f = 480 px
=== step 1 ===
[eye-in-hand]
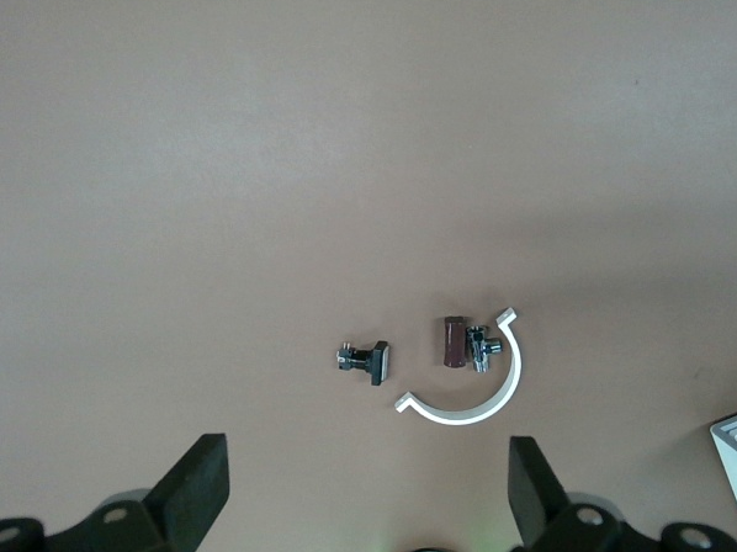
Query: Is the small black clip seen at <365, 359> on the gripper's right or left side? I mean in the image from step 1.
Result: left
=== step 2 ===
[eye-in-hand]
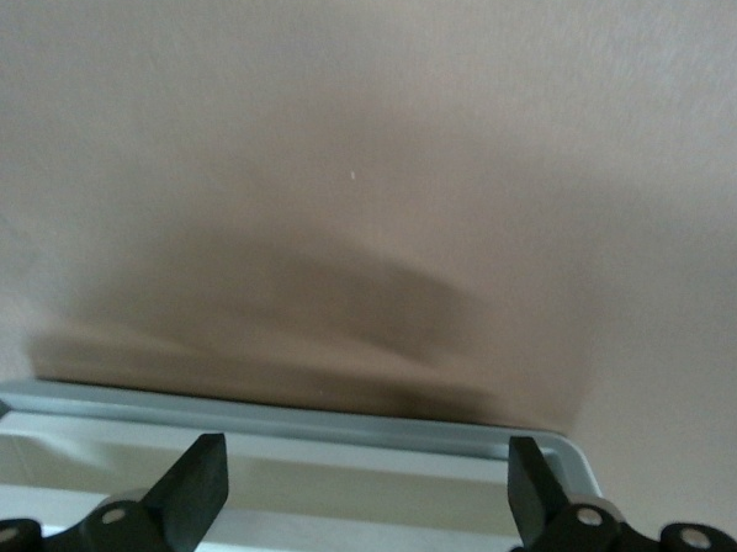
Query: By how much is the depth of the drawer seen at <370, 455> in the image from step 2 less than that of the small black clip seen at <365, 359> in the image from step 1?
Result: 39.5 cm
